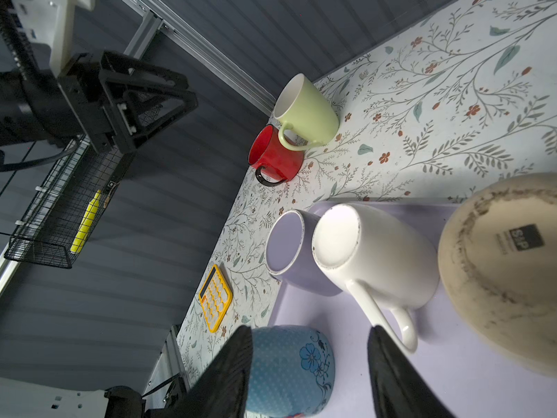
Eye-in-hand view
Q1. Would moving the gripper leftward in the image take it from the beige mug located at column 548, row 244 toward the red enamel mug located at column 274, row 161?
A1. yes

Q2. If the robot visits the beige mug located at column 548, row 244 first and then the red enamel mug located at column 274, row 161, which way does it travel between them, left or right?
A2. left

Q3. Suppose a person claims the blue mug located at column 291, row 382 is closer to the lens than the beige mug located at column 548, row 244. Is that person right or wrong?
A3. wrong

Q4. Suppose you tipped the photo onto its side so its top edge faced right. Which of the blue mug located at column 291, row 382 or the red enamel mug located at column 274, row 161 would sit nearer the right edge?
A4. the red enamel mug

